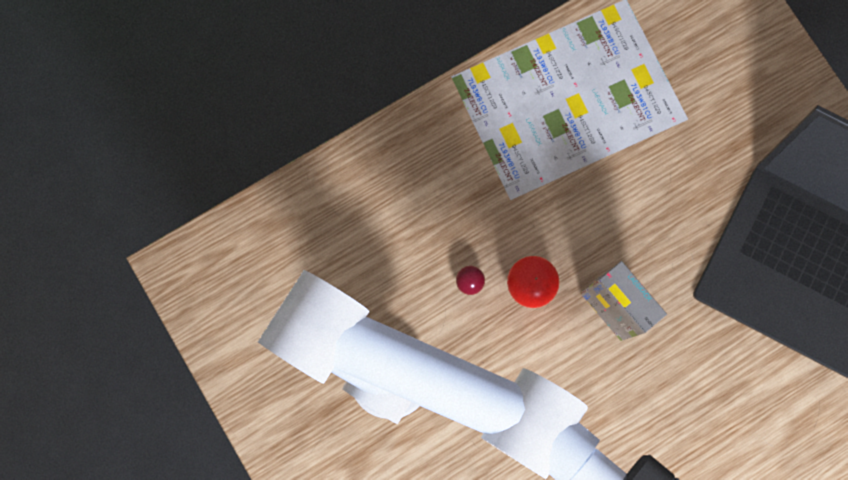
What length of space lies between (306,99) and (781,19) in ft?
3.722

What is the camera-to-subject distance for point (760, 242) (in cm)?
154.5

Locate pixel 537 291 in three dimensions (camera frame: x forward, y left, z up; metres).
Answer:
(1.479, -0.160, -0.072)

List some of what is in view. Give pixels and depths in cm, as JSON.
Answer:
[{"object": "box", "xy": [623, 302], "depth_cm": 137.3}, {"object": "ball", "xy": [470, 280], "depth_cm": 150.5}]

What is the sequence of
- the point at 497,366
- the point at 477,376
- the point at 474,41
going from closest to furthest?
the point at 477,376, the point at 497,366, the point at 474,41

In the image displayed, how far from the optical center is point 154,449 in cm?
227.7

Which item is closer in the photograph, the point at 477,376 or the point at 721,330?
the point at 477,376

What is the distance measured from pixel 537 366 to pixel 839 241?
48.2 cm

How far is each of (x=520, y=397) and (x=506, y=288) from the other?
365 mm

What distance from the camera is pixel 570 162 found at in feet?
5.170

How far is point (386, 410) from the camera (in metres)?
1.363

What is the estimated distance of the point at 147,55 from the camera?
2415mm

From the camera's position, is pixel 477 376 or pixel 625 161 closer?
pixel 477 376

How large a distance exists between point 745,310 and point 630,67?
40.2cm

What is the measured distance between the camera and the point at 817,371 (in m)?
1.529

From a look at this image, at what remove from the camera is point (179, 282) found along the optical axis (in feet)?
5.071

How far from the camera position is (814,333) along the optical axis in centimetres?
152.5

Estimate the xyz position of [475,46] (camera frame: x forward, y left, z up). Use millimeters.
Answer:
(2421, -119, 445)
